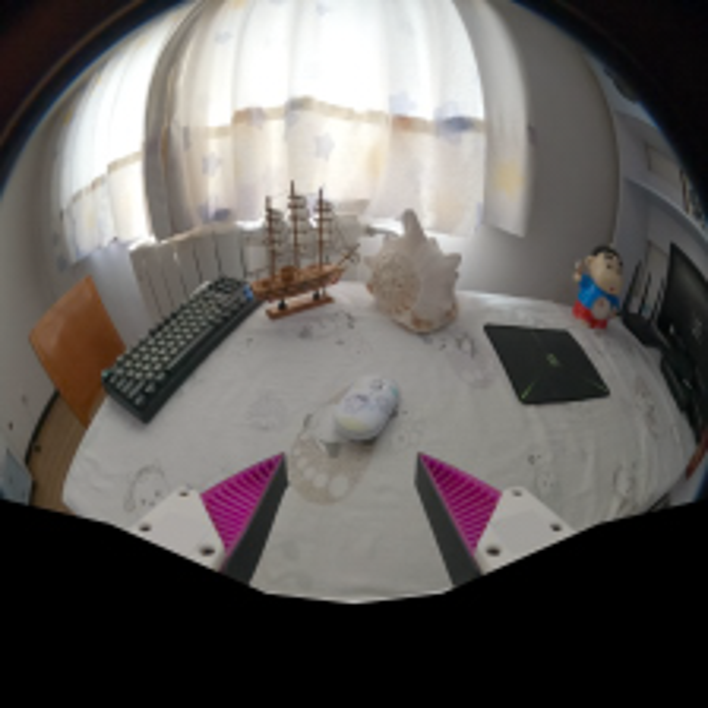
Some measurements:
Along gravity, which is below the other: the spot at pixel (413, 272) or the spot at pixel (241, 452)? the spot at pixel (241, 452)
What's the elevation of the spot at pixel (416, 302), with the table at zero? approx. 46 mm
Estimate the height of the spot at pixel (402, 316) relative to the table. approx. 17 mm
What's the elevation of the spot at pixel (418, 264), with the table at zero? approx. 107 mm
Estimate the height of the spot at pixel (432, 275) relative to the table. approx. 96 mm
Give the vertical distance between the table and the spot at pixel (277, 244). approx. 139 mm
